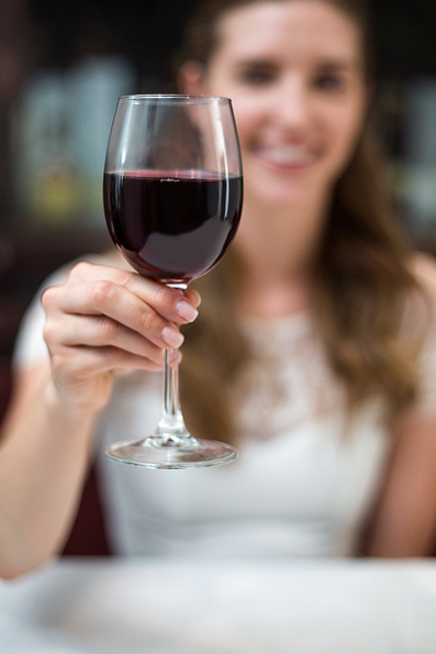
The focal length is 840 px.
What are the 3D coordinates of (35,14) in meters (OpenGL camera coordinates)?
(-0.49, 0.83, -2.20)

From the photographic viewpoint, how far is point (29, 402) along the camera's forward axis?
116cm

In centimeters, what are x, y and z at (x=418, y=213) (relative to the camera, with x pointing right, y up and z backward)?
(54, 30, -224)

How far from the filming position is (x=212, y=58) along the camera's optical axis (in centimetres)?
133

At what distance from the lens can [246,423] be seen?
4.37 ft

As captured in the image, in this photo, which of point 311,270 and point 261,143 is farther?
point 311,270

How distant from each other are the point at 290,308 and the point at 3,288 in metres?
0.94

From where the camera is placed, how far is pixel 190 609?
2.73ft

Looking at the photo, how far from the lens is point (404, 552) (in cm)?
138

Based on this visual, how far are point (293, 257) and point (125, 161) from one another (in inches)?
32.5

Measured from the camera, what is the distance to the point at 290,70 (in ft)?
4.01

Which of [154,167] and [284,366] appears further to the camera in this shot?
[284,366]

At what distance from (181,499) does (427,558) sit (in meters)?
0.42

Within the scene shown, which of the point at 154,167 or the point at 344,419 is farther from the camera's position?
the point at 344,419

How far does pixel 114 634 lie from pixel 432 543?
0.76 m

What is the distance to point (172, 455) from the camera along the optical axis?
2.22ft

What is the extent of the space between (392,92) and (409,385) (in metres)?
1.23

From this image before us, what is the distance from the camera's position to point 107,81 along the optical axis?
2215 mm

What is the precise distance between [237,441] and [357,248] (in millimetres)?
407

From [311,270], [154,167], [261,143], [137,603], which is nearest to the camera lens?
[154,167]

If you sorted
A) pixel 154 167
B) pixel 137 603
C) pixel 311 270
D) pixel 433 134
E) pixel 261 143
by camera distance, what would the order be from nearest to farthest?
pixel 154 167 < pixel 137 603 < pixel 261 143 < pixel 311 270 < pixel 433 134

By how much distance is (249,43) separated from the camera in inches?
49.1

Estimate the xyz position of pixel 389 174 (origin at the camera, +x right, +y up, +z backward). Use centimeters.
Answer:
(47, 41, -226)
